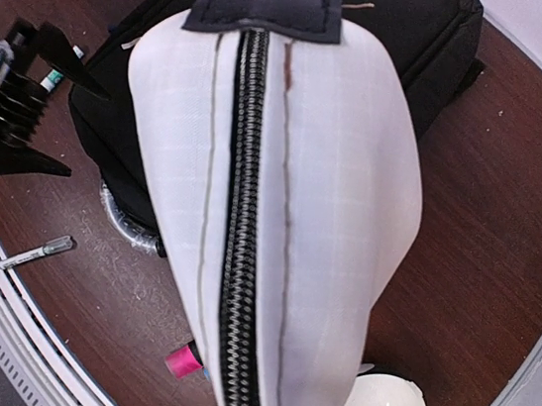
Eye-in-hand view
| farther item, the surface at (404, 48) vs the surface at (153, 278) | surface at (153, 278) |
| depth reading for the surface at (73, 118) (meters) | 0.300 |
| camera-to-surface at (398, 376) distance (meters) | 0.246 |
